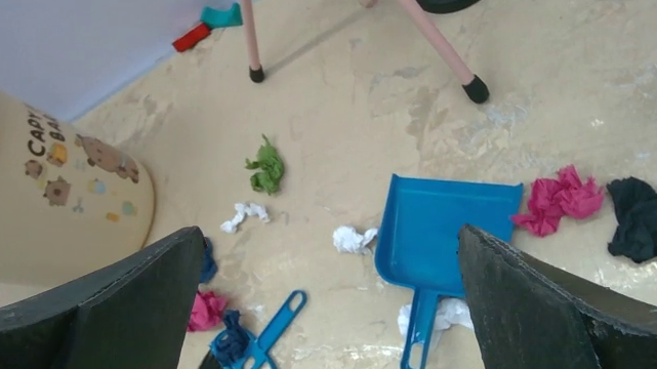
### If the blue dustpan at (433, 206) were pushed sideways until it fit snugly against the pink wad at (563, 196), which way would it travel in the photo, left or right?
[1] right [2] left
1

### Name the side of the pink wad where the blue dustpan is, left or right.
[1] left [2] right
1

